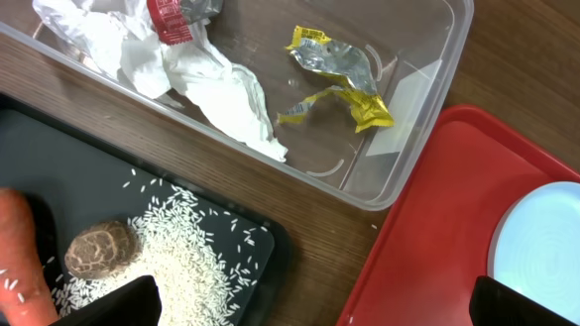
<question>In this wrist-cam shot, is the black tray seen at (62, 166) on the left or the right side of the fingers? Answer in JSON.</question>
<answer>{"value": "left"}</answer>
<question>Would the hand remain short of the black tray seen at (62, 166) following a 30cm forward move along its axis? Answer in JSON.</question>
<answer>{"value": false}</answer>
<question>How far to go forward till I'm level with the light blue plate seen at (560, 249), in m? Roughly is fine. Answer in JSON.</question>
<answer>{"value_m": 0.21}</answer>
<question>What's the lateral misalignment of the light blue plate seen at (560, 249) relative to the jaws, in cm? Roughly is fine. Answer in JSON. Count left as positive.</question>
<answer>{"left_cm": -27}</answer>
